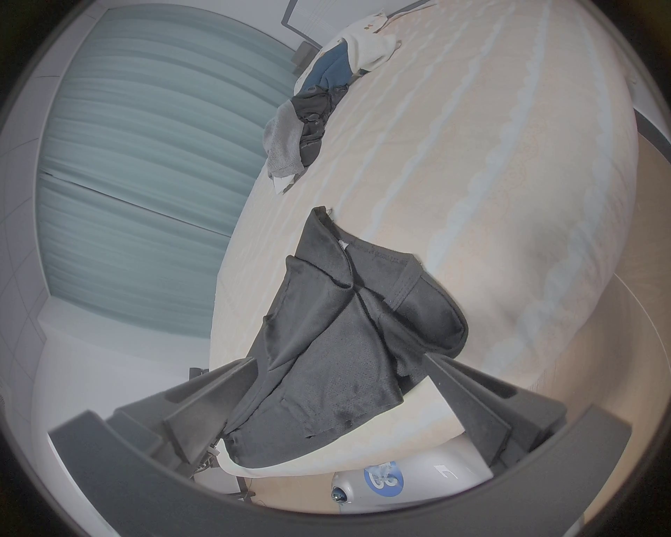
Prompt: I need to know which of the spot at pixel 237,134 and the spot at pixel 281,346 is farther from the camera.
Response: The spot at pixel 237,134 is further away.

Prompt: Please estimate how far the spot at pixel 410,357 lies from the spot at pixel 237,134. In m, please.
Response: Roughly 1.706 metres in a straight line.

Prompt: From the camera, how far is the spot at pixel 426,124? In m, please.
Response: 0.150 metres, roughly.

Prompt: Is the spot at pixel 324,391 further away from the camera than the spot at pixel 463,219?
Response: Yes.

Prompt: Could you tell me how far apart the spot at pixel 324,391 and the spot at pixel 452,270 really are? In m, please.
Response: I'd say 0.144 metres.

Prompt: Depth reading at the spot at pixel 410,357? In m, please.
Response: Roughly 0.105 metres.

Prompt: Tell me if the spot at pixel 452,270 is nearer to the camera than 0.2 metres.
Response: Yes.

